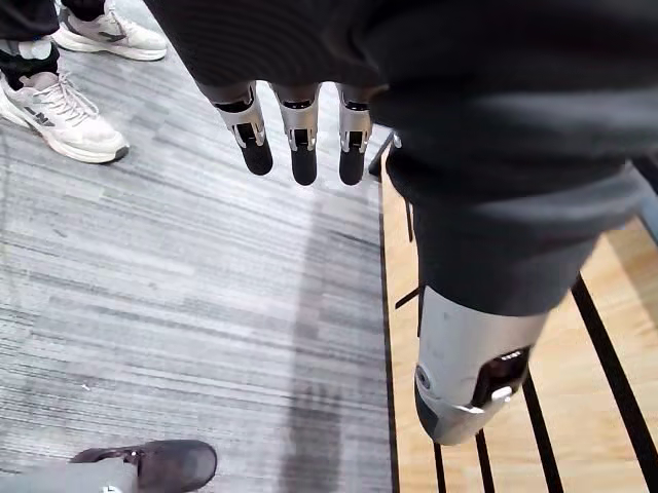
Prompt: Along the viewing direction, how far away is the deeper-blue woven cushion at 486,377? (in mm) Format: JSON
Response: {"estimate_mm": null}

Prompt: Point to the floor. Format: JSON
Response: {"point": [154, 288]}

